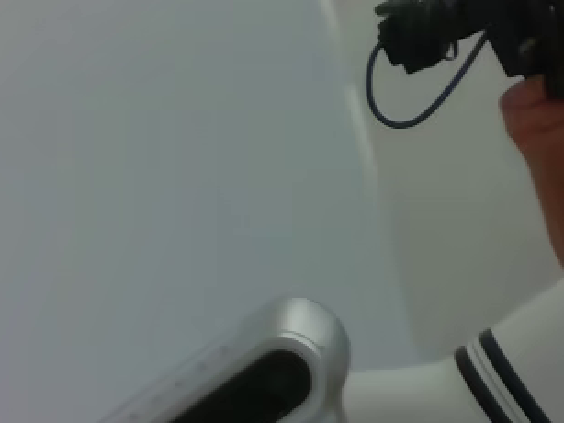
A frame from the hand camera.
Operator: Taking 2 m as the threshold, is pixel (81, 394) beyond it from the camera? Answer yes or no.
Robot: No.
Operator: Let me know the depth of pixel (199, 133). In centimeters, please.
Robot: 78.2 cm.
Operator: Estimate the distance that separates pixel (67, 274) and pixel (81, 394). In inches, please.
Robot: 3.3 in.
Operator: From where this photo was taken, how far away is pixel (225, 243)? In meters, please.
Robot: 0.763 m.
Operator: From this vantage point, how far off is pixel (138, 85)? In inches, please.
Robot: 31.5 in.
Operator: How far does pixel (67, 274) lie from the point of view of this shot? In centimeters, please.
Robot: 78.4 cm.
